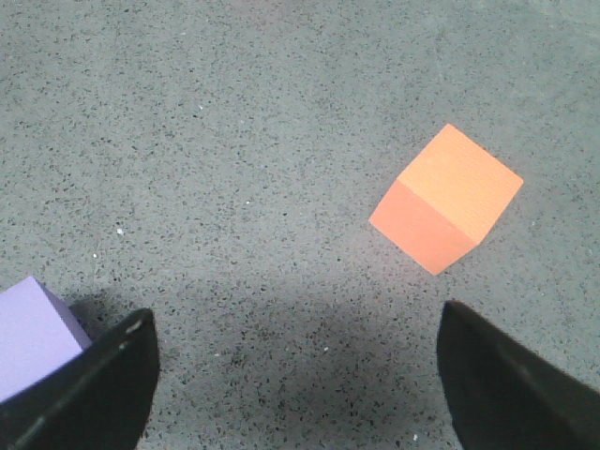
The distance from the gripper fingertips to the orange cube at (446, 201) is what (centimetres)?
18.3 cm

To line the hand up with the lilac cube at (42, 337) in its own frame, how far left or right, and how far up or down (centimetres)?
left 11.7 cm; down 5.3 cm

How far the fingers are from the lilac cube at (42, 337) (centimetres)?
14.9 cm

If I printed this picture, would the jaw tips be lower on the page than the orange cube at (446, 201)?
yes

